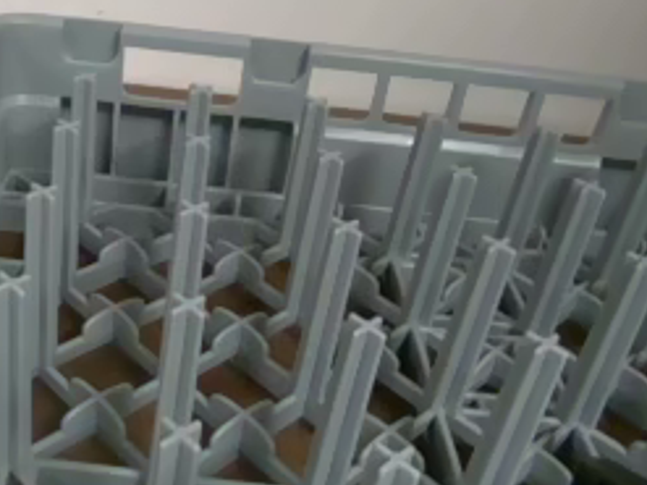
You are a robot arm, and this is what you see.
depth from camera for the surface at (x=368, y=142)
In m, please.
~0.449 metres.

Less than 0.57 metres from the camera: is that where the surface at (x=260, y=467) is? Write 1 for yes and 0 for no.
1

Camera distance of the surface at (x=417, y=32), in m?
~0.623 metres.

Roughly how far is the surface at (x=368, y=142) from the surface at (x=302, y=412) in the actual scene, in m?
~0.163 metres.

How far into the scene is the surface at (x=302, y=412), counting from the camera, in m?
~0.340 metres.

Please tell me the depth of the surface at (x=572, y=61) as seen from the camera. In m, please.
~0.652 metres.

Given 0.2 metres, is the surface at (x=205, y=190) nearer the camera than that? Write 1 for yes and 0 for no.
0

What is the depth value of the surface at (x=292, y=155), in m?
~0.451 metres.

